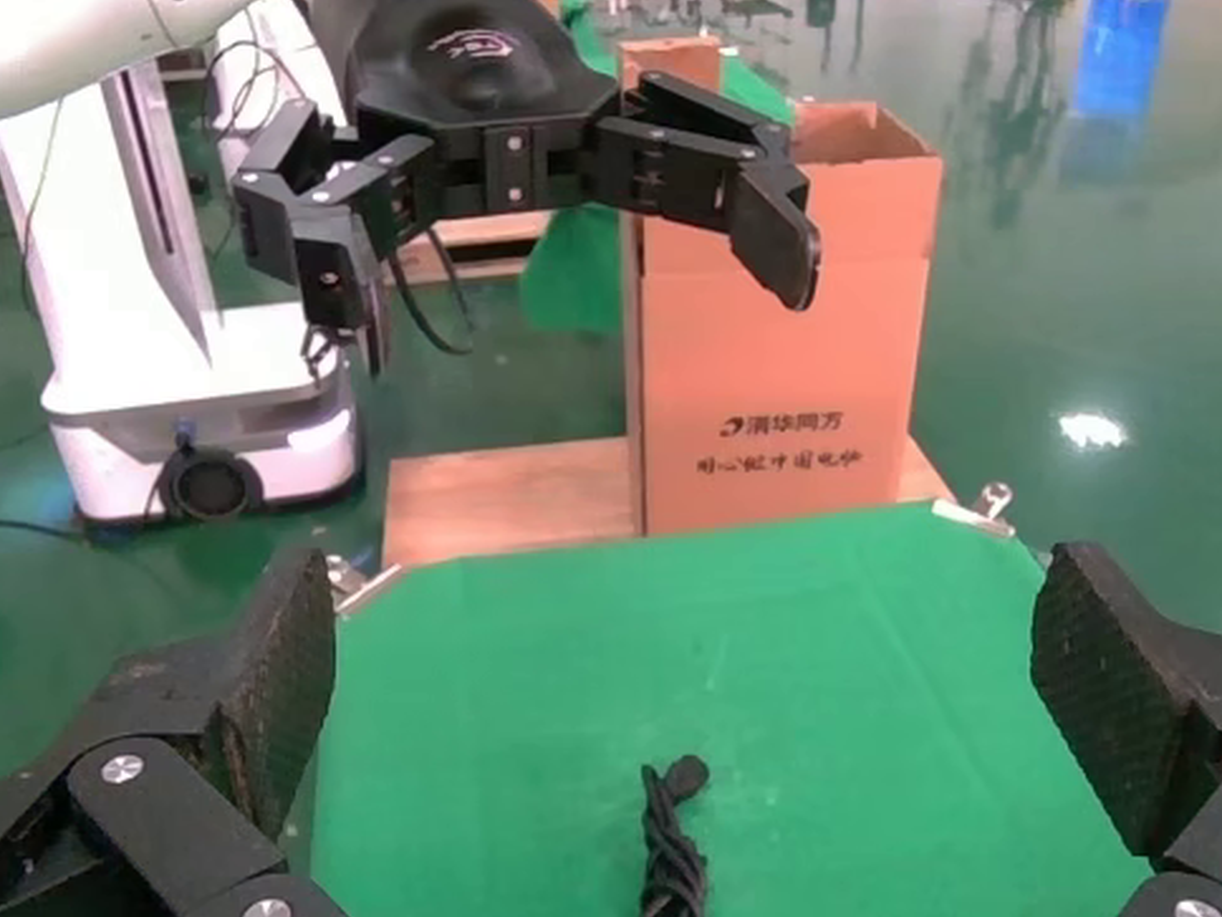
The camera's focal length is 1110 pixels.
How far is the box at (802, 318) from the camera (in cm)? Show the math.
Physical size ≈ 42.1 cm
Endpoints: (629, 318), (922, 318)
Size in the image = 922 - 629 = 293 px
Distance = focal length · physical size / size in the image = 1110 · 42.1 / 293 = 159.5 cm
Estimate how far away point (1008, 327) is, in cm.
261.3
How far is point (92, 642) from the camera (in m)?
2.027
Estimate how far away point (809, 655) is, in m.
0.849
